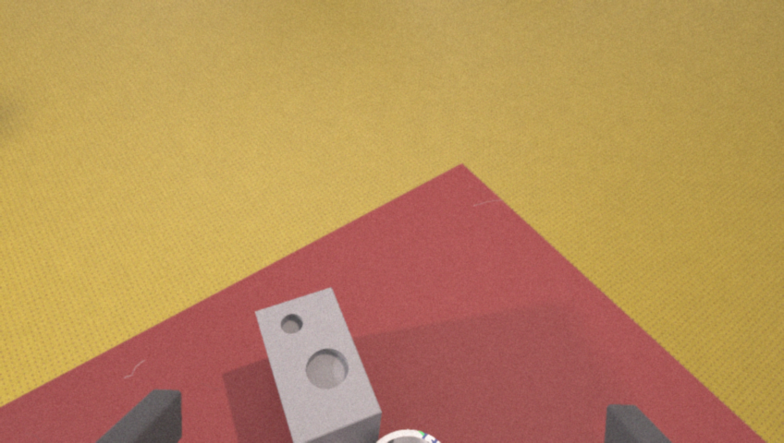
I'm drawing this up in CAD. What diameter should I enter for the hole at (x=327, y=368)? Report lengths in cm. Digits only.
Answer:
2.0
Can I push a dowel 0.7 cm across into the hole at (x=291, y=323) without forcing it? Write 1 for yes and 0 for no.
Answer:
1
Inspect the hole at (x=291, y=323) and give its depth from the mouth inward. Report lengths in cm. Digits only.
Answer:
0.6
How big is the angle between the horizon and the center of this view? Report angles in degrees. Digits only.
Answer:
52
